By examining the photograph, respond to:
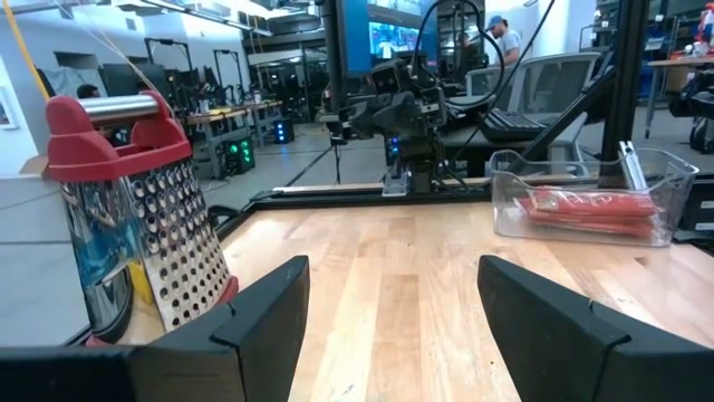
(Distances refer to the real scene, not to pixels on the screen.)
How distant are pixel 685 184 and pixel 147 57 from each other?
5.823 meters

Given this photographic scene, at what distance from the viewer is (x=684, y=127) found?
16.652 feet

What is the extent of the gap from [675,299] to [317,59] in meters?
5.747

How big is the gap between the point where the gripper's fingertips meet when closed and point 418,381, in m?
0.246

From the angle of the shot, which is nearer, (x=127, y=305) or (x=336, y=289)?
(x=127, y=305)

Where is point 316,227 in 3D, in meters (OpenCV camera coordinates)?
(-0.081, 0.041, 0.669)

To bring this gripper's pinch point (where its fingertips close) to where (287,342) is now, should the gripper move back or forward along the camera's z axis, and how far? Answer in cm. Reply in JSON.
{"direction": "back", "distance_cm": 2.6}

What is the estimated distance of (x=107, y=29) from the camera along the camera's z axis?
14.929 feet

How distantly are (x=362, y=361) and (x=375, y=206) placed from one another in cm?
44.1

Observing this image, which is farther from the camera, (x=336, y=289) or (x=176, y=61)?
(x=176, y=61)

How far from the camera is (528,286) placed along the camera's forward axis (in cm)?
8.2

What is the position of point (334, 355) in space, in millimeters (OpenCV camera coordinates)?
(-25, 147, 351)

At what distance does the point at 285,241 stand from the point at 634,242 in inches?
20.68

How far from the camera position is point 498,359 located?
32.7cm

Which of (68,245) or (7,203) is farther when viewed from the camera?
(7,203)

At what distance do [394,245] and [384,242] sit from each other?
1.7 centimetres

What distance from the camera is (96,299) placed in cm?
33.4

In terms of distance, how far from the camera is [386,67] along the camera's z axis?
0.566 m

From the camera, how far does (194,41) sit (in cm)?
516.8

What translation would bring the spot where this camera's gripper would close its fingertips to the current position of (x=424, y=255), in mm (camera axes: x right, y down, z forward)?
(84, 54, 421)

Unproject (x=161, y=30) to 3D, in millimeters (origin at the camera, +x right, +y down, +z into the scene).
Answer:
(-2761, -2416, 4963)

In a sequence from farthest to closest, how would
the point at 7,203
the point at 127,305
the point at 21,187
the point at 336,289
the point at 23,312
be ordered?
the point at 21,187 → the point at 7,203 → the point at 23,312 → the point at 336,289 → the point at 127,305

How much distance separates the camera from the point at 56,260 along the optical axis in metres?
2.797

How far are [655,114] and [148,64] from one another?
24.297 feet

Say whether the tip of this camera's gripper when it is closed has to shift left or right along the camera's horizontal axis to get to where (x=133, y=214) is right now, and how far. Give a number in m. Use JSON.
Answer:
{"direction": "left", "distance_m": 0.210}

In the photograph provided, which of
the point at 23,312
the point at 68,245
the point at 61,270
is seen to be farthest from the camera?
the point at 68,245

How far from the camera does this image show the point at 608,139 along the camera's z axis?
666 millimetres
